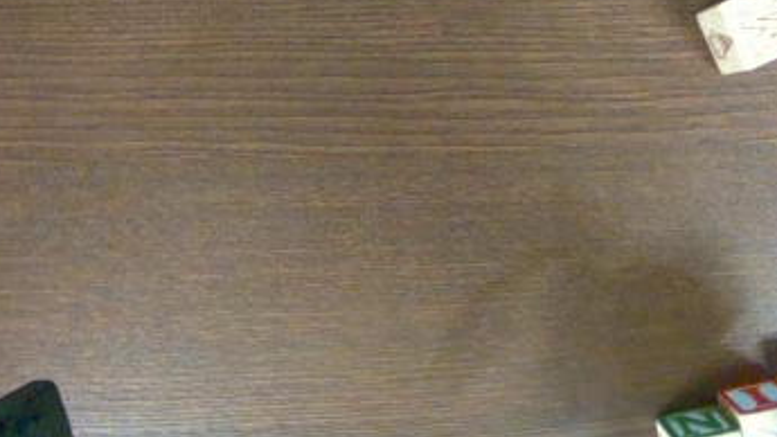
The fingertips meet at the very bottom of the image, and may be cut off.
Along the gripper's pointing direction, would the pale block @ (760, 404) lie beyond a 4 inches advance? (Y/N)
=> Y
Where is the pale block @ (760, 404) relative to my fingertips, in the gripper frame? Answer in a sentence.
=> It's 5.7 inches right, 6.6 inches down and 6.7 inches forward in the gripper's frame.
